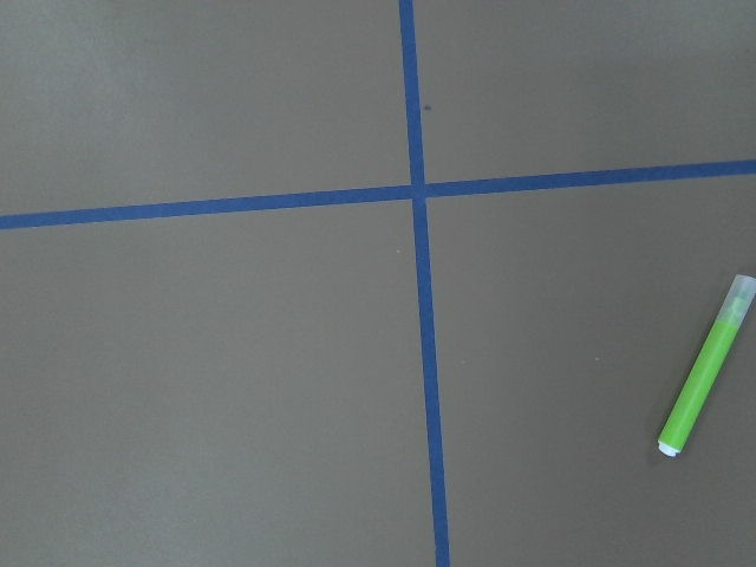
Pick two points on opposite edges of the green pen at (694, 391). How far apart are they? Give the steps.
Actual span: about 13.7 cm
Edges: (665, 453), (750, 277)
Span in the image = sqrt((750 - 665)^2 + (453 - 277)^2) = 195 px
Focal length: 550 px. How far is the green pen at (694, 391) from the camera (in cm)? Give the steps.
Distance = focal length * actual span / span in the image = 550 * 13.7 / 195 = 38.6 cm
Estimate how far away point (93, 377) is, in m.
0.41
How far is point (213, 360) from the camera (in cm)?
40.8
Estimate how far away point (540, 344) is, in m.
0.40
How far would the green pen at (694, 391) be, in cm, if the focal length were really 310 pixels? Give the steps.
Distance = focal length * actual span / span in the image = 310 * 13.7 / 195 = 21.8 cm
